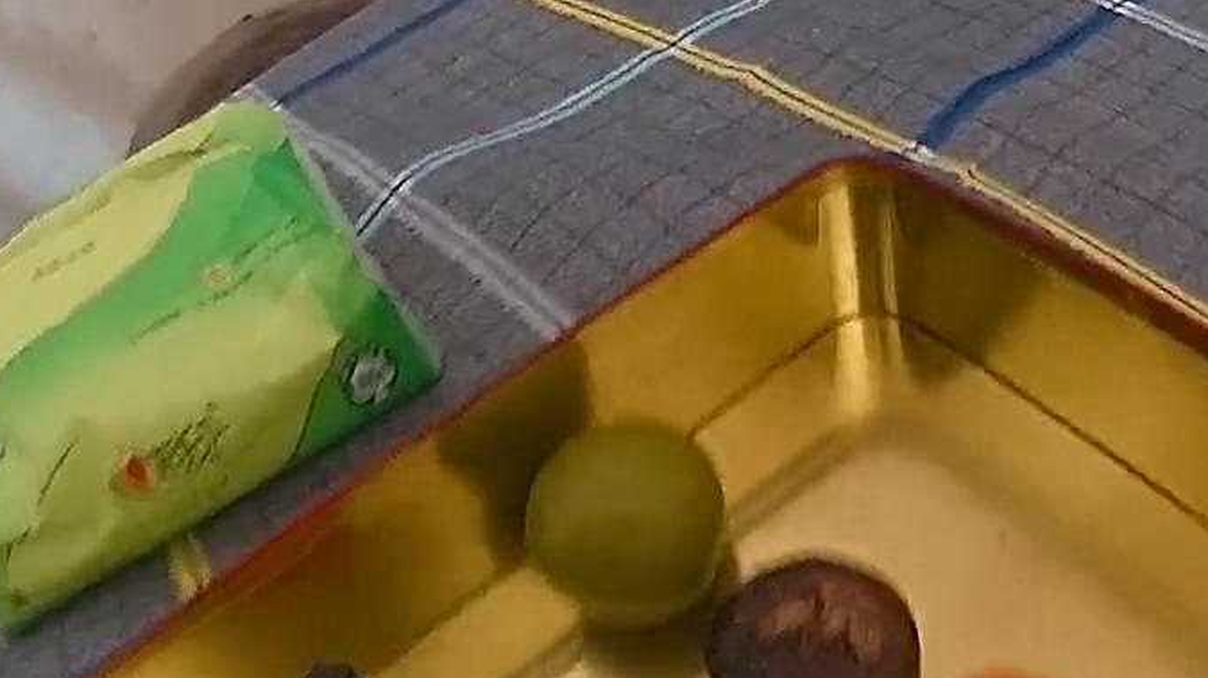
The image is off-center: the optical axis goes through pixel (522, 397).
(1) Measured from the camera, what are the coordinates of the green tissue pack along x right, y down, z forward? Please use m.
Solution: (-0.079, -0.018, 0.245)
